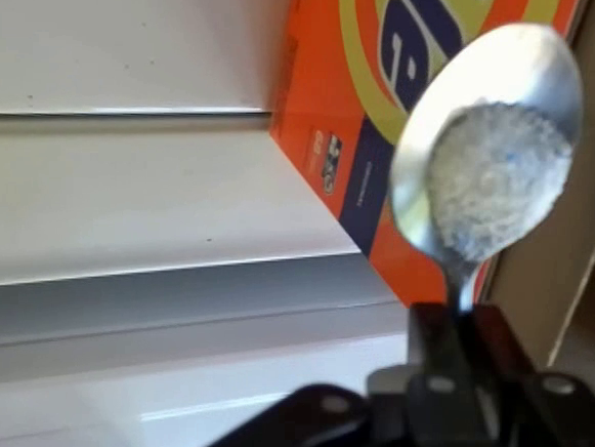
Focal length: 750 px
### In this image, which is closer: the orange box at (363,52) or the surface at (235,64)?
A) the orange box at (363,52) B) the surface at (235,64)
A)

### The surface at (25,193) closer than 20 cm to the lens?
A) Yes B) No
B)

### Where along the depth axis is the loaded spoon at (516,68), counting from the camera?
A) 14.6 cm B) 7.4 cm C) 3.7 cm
A)

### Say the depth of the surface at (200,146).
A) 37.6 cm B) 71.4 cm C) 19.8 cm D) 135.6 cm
A)

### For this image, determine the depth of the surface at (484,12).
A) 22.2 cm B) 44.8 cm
A)

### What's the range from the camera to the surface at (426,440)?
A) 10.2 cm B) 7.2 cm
A)

